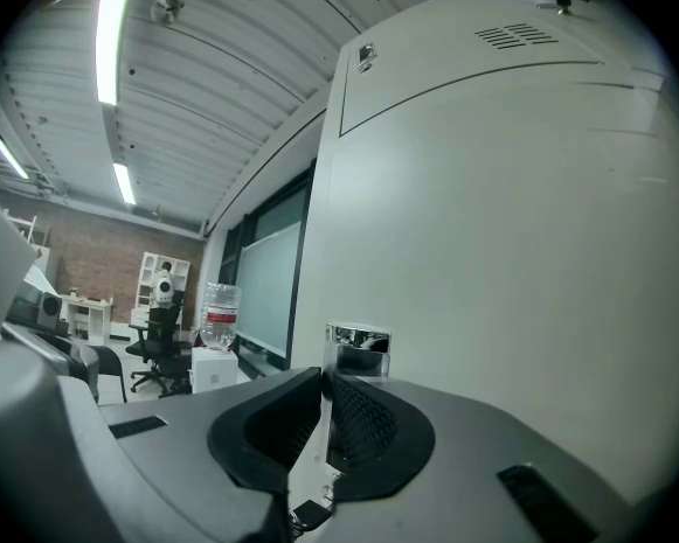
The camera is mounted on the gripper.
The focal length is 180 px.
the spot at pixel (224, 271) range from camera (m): 2.96
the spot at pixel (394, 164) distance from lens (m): 0.12
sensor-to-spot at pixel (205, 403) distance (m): 0.05
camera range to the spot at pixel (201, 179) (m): 2.12
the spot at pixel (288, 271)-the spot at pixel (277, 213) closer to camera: spot at pixel (288, 271)
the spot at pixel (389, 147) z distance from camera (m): 0.12
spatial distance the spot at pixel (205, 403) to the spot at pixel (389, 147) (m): 0.19
